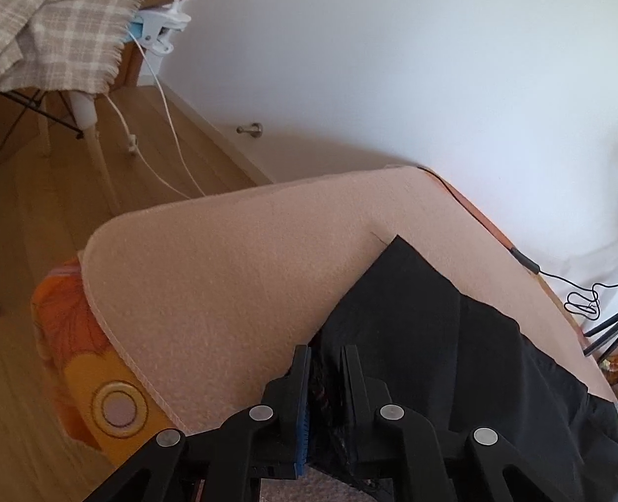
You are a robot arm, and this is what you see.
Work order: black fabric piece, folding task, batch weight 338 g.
From the camera, how far is the pink blanket at pixel (232,269)? Use a full sentence. Answer: The camera depth at the pink blanket at pixel (232,269) is 0.162 meters.
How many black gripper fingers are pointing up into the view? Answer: Two.
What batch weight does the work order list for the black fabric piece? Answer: The work order lists a batch weight of 338 g.
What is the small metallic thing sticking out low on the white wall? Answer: It looks like a door stop.
How far off is the spot at (175,150) from the pink blanket at pixel (232,269)? Use a full sentence. Answer: A string stretched from the pink blanket at pixel (232,269) to the spot at (175,150) would measure 0.792 meters.
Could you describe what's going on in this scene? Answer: A black two-fingered gripper is reaching toward a piece of black fabric lying on a pinkish padded surface. A patterned orange cloth shows along the surface's edge, with a wooden floor and a plain white wall beyond. A plaid cloth and some white cables are visible at the upper left.
